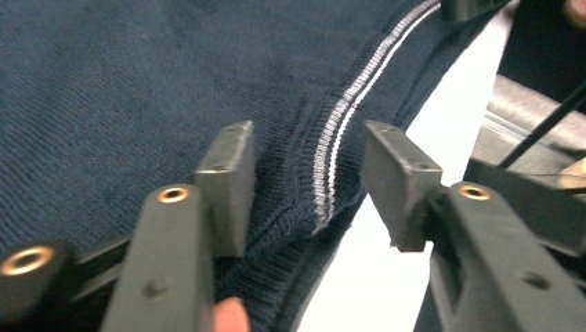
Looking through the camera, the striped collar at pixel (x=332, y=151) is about 4.2 inches away.
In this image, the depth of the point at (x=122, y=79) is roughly 4.8 inches.
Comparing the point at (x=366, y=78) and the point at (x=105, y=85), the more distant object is the point at (x=366, y=78).
